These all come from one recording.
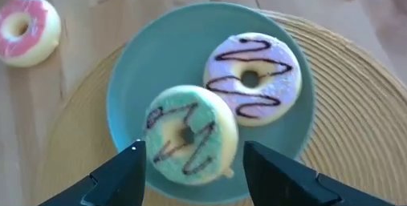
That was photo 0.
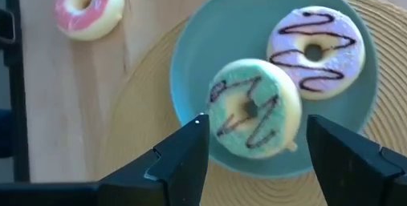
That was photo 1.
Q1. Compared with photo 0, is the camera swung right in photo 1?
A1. no

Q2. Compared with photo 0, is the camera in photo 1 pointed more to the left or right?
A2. left

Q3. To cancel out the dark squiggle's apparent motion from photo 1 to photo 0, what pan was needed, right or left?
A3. left

